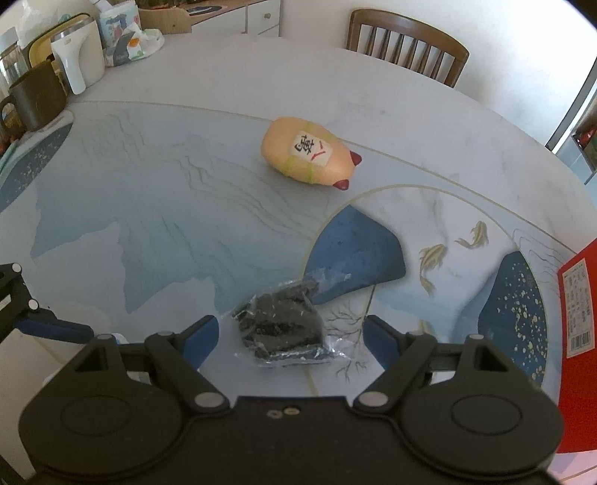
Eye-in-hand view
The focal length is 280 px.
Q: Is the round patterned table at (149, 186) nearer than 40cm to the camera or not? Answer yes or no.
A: yes
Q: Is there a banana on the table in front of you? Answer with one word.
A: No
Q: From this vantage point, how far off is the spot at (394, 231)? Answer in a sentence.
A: I'd say 21.4cm.
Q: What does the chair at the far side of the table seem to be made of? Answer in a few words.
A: Brown wood
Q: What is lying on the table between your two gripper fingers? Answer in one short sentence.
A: A clear packet with something dark inside is lying between the fingers.
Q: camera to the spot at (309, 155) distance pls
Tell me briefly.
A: Roughly 19.0cm from the viewpoint.
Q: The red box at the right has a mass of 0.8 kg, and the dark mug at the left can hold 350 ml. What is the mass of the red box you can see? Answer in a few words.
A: 0.8 kg
